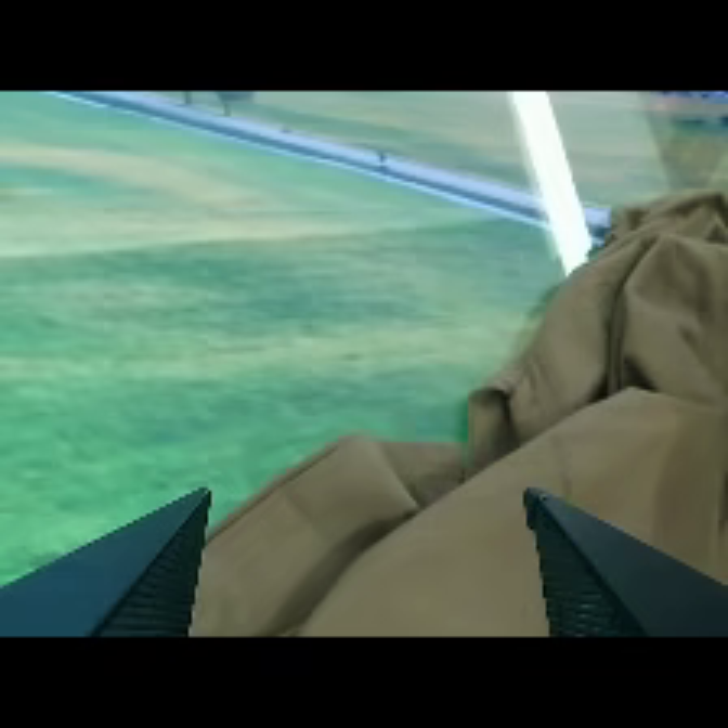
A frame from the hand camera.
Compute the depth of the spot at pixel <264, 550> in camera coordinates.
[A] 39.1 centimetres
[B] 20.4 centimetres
[A] 39.1 centimetres
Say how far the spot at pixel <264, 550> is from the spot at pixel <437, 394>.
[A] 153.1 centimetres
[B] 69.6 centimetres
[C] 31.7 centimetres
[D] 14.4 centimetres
[D] 14.4 centimetres
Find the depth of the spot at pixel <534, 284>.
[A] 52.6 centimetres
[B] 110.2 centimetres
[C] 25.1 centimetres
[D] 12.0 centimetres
[A] 52.6 centimetres
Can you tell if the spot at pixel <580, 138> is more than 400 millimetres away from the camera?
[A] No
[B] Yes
[B] Yes
